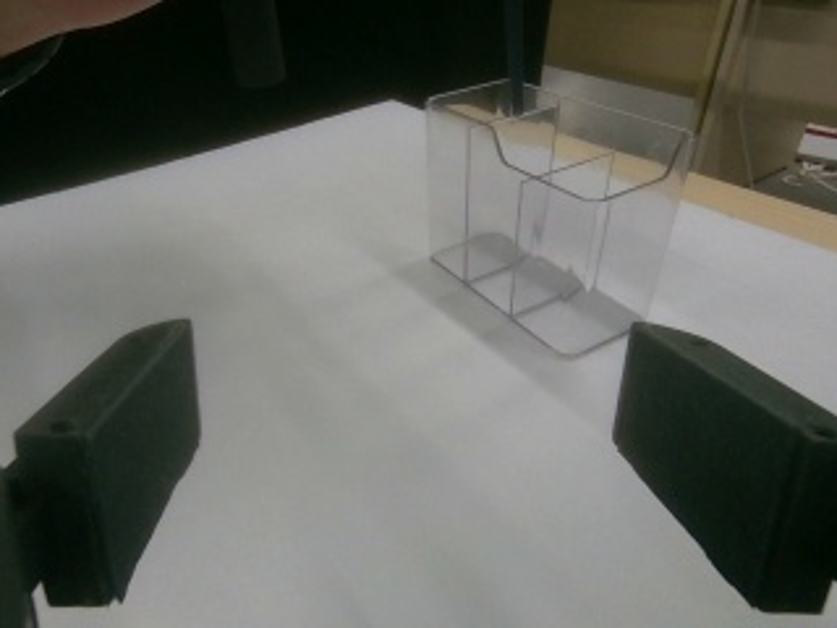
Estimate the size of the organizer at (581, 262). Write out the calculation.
Real size ≈ 13.0 cm
Edge pixels: (429, 187), (666, 252)
Apparent size = √((666 - 429)² + (252 - 187)²) = 246 px
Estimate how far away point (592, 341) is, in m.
0.28
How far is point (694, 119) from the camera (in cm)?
153.2
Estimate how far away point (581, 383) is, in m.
0.27
